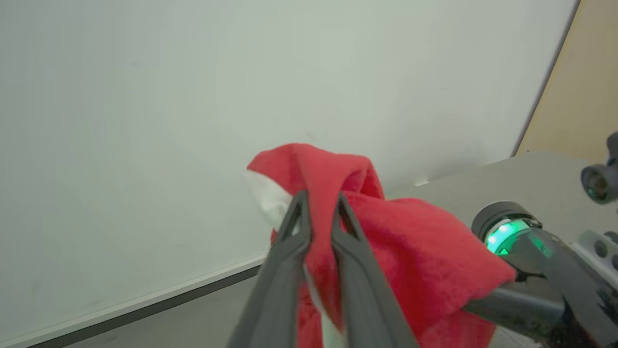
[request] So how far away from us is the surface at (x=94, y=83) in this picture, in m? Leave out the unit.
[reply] 0.464
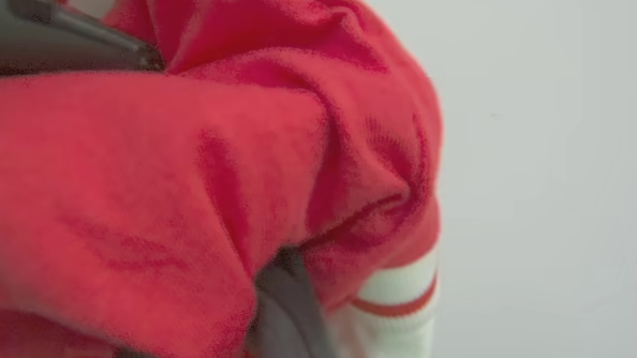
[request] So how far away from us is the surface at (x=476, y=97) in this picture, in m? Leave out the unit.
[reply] 0.605
